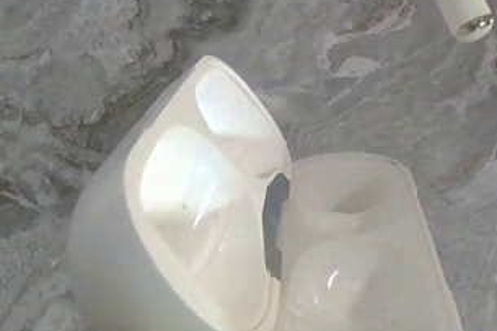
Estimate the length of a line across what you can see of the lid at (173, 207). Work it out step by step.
True size ≈ 2.2 cm
Edge pixels: (80, 198), (278, 218)
Apparent size = √((278 − 80)² + (218 − 198)²) = 199 px
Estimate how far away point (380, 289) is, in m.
0.066
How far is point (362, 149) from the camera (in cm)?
34.8
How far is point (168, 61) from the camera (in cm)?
37.6
